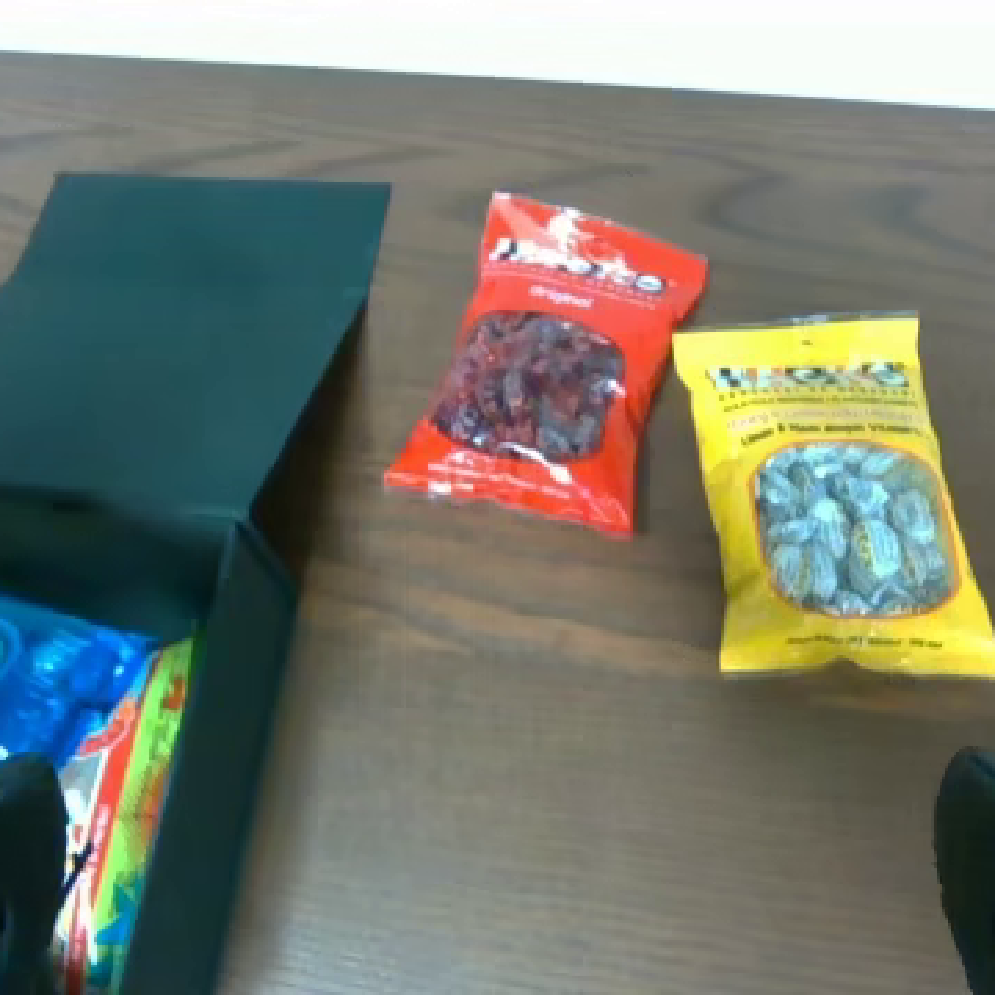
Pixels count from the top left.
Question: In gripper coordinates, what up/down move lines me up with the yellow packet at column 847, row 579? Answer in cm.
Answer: 10.6 centimetres down

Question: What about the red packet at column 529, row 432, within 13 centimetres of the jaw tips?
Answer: no

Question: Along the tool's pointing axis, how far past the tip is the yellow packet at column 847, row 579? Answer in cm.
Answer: around 23.7 centimetres

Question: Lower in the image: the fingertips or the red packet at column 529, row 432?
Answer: the fingertips

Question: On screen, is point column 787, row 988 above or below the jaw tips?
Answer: below

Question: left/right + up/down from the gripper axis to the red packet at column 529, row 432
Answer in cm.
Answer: 1.7 centimetres right, 6.8 centimetres down

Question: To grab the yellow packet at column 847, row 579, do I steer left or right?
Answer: right

